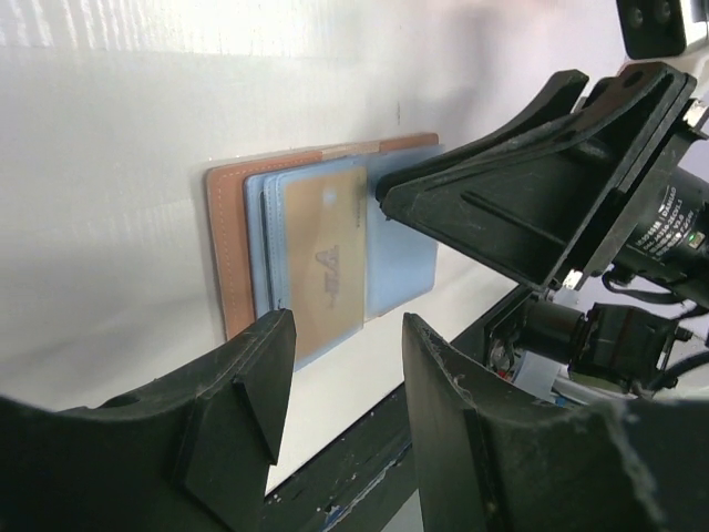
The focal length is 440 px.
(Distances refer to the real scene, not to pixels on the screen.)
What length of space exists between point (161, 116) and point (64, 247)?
0.051m

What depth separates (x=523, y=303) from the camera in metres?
0.482

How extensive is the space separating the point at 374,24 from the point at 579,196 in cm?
12.5

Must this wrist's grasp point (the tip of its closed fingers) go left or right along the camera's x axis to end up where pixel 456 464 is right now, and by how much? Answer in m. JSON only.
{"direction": "right", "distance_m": 0.018}

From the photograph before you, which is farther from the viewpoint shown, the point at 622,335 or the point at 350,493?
the point at 622,335

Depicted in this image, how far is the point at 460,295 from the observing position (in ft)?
1.202

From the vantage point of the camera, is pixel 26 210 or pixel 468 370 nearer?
pixel 468 370

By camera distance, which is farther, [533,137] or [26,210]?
[533,137]

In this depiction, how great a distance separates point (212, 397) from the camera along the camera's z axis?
0.245 feet

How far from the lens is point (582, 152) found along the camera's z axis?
0.180 meters

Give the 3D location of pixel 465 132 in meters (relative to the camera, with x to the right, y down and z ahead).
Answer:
(0.074, -0.095, 0.299)

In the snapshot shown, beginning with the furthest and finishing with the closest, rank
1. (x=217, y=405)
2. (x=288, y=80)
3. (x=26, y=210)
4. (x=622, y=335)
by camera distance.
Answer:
(x=622, y=335), (x=288, y=80), (x=26, y=210), (x=217, y=405)

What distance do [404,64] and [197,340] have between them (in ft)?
0.572

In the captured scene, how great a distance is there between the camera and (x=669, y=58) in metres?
0.201

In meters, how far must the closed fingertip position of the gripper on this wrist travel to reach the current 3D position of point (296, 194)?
0.065

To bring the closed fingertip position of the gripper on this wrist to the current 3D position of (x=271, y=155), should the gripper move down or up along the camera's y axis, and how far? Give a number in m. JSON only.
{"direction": "up", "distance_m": 0.064}

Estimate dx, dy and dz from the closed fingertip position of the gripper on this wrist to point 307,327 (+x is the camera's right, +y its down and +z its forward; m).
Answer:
(-0.021, 0.012, 0.064)

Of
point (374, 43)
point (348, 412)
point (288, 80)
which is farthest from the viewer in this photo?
point (348, 412)

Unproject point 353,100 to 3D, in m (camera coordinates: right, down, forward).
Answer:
(-0.003, -0.082, 0.209)

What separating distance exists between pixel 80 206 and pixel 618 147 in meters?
0.199

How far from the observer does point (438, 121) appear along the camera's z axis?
269 mm

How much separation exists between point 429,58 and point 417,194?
10.2 centimetres

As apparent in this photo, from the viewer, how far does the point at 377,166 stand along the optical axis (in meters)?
0.226

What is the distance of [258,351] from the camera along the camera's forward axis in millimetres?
102

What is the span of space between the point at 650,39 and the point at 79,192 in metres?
0.252

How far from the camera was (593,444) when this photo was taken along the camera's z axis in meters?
0.032

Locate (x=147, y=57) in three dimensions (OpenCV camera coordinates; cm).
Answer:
(-6.6, -6.7, 13.5)
